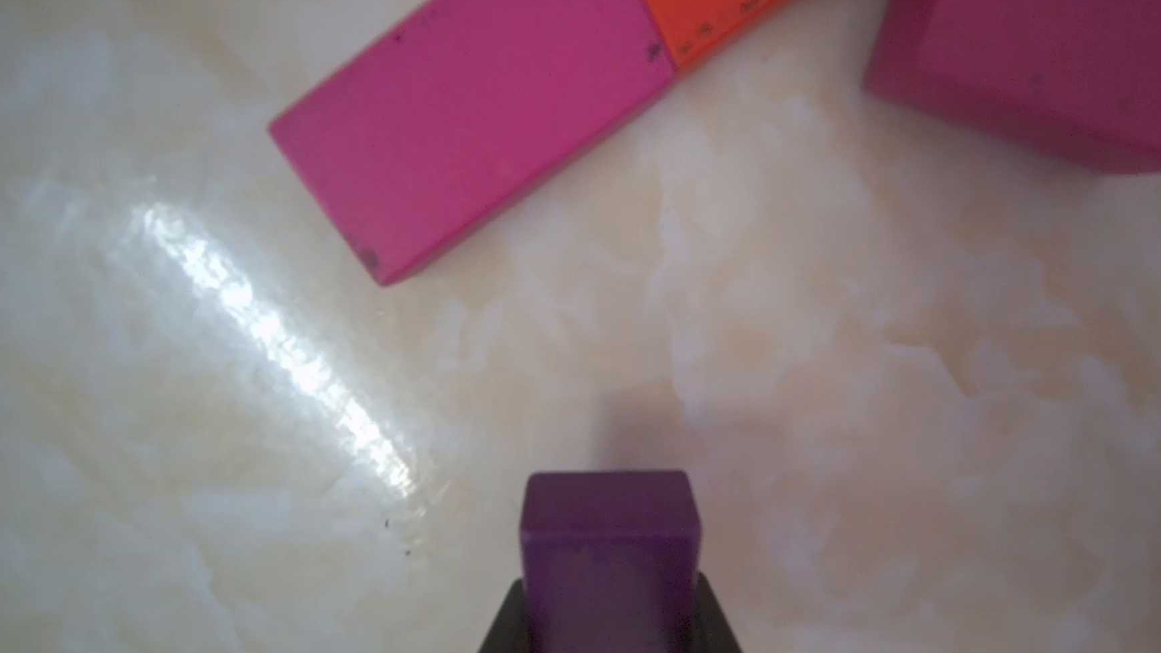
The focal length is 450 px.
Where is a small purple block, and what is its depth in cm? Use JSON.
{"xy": [610, 528], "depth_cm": 6.8}
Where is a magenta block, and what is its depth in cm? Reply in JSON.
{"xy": [530, 58], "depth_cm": 7.3}
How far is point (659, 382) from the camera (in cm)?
10.1
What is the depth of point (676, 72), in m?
0.074
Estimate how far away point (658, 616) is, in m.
0.075
